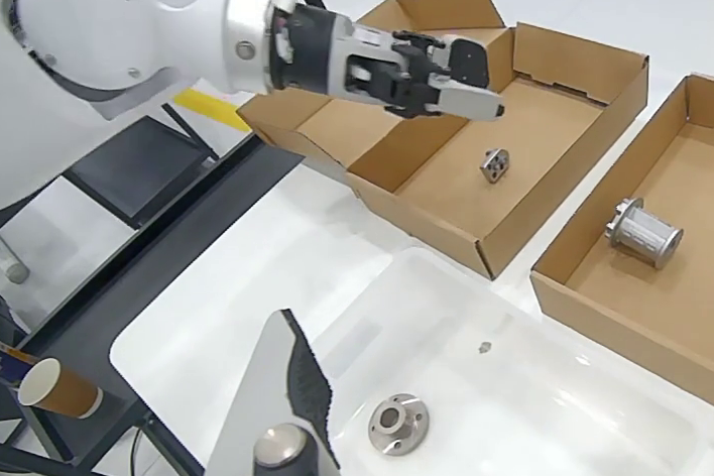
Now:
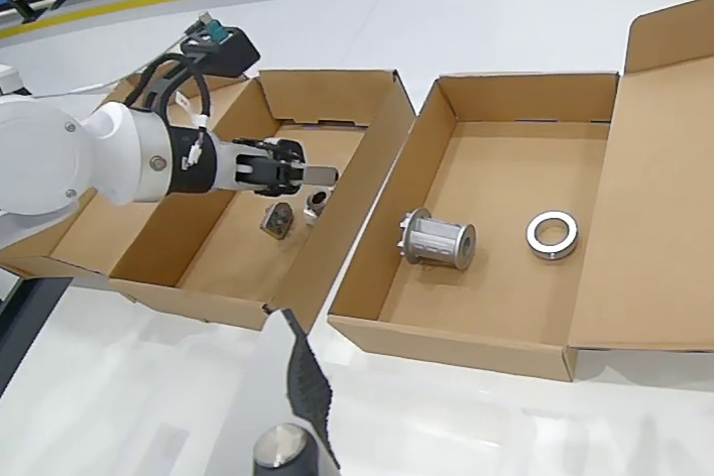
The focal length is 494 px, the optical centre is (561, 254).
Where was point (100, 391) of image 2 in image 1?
[310, 261]
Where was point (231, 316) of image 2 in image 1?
[434, 238]
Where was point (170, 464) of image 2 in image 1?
[354, 347]
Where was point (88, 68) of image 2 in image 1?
out of view
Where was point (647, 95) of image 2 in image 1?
out of view
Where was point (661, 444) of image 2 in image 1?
out of view
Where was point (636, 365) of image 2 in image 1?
out of view
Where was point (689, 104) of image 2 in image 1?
out of view
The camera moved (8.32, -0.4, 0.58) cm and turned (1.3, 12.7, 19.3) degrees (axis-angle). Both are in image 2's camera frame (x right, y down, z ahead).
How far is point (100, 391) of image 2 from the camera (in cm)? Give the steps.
Same point in image 1: (310, 261)
Lens distortion: too large to triangulate
Depth ≈ 47.1 cm
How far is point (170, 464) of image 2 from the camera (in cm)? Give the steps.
Same point in image 1: (354, 347)
Lens distortion: too large to triangulate
Depth ≈ 42.1 cm
